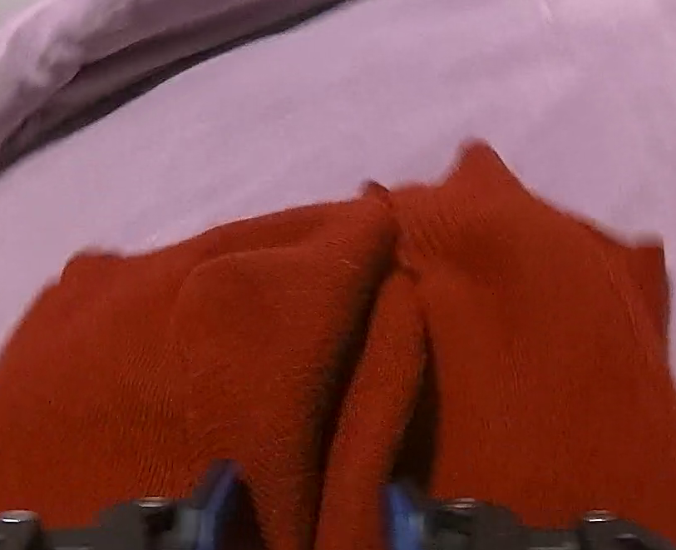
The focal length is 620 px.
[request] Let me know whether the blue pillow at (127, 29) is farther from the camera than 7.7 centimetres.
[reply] I'd need a view that shows the blue pillow, and this one doesn't.
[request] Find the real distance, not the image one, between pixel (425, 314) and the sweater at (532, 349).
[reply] 3.0 centimetres
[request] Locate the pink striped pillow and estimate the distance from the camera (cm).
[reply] I can't spot any pink striped pillow.
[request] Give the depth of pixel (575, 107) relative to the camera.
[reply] 27.4 centimetres
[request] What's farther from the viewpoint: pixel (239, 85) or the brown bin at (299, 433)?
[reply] I can't answer that: there isn't a brown bin in the photo.
